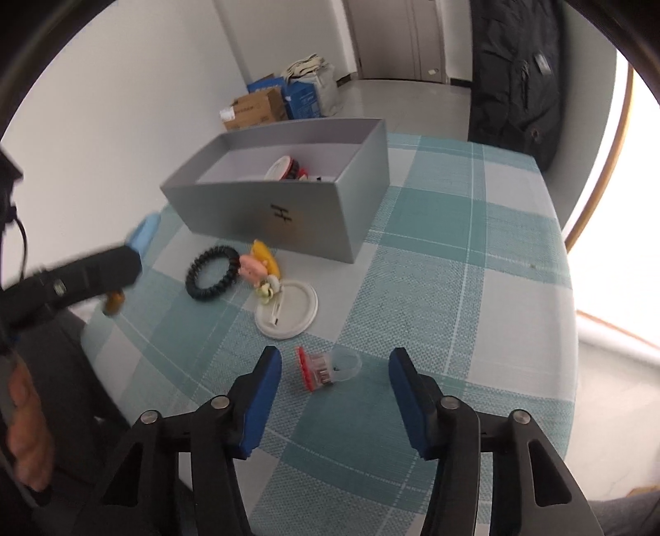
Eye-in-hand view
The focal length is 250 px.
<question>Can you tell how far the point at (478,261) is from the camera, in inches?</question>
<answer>It's 5.8 in away.</answer>
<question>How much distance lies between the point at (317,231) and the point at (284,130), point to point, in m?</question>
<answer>I'd say 0.125 m.</answer>
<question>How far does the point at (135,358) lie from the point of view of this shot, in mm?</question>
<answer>About 155 mm.</answer>
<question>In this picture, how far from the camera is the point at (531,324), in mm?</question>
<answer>About 116 mm.</answer>
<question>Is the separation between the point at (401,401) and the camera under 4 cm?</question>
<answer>No</answer>
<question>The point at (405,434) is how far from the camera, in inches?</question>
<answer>4.1 in.</answer>
